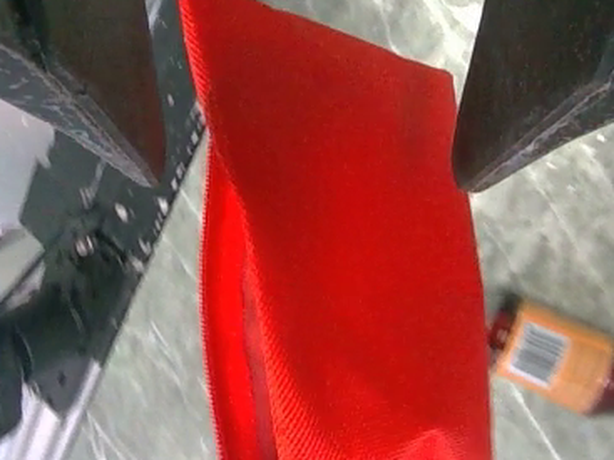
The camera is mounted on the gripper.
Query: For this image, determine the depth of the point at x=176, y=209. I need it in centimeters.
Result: 46.6
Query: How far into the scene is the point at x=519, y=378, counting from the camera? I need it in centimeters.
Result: 33.8
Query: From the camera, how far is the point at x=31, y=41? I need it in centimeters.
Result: 7.2
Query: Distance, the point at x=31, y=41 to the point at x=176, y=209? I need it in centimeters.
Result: 39.9
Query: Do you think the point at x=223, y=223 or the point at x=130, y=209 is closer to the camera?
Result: point at x=223, y=223
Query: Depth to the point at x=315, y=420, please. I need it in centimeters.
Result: 14.8
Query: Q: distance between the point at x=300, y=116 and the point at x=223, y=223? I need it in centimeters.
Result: 3.9
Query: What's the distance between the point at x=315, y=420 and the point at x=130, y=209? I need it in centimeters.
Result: 36.6
